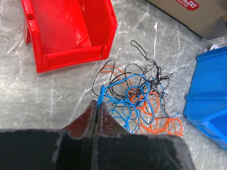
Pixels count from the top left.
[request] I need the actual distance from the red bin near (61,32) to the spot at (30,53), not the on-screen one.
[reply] The red bin near (61,32) and the spot at (30,53) sit about 6.5 centimeters from each other.
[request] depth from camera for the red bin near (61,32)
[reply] Relative to the camera, the red bin near (61,32) sits at a depth of 25.8 centimeters.
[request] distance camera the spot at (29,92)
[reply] The spot at (29,92) has a depth from the camera of 22.4 centimeters.
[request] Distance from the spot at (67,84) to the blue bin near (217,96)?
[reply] The real-world distance between the blue bin near (217,96) and the spot at (67,84) is approximately 33.1 centimeters.
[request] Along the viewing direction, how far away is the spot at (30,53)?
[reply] Along the camera's viewing axis, the spot at (30,53) is 22.9 centimeters out.
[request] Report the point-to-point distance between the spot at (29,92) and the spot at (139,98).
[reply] Measured point to point, the spot at (29,92) and the spot at (139,98) are 21.2 centimeters apart.
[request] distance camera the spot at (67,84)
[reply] The camera sees the spot at (67,84) at a depth of 25.7 centimeters.
